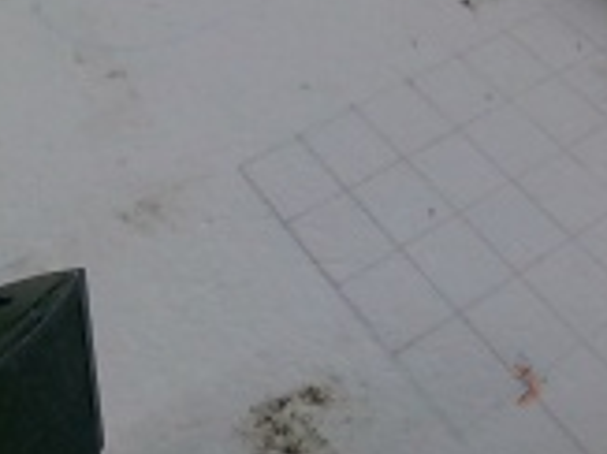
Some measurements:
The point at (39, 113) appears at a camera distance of 23.9 centimetres.
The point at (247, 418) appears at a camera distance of 17.8 centimetres.
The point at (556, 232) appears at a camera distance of 20.7 centimetres.
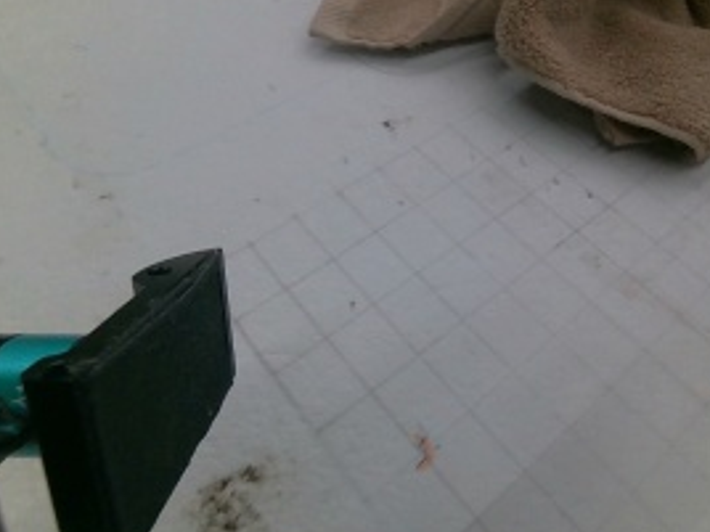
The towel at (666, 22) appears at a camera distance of 22.1 centimetres.
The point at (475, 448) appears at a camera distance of 16.5 centimetres.
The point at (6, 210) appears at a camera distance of 22.3 centimetres.
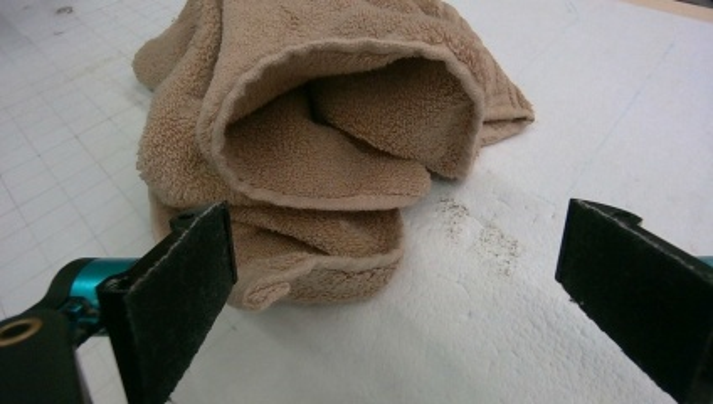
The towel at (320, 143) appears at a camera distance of 16.6 centimetres.
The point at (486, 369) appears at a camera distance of 14.4 centimetres.
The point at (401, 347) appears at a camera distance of 15.2 centimetres.
